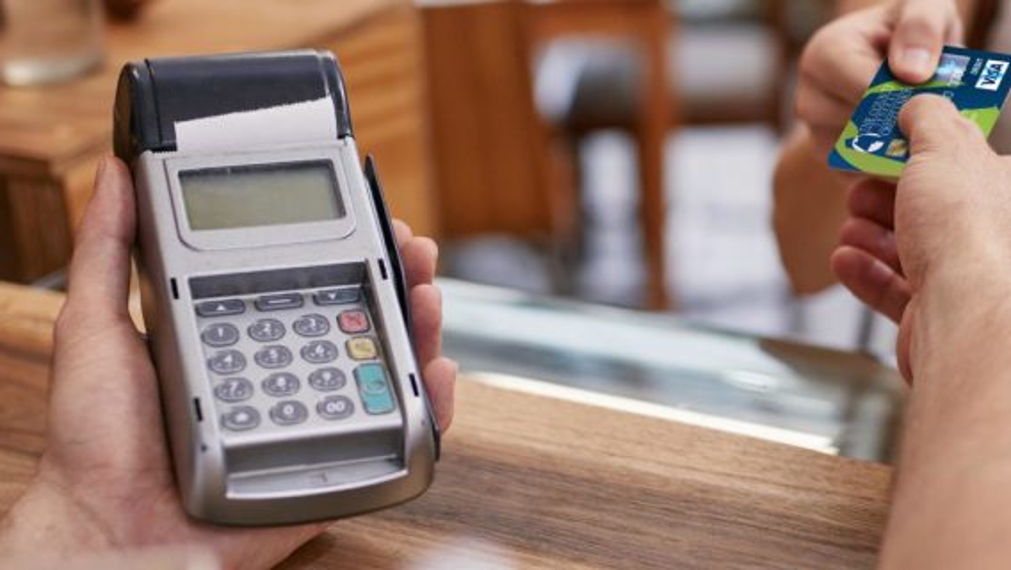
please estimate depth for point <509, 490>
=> 0.738m
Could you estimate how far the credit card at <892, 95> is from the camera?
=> 0.867m
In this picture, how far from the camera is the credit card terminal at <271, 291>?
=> 0.705m
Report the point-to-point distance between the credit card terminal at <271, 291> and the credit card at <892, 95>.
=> 0.293m
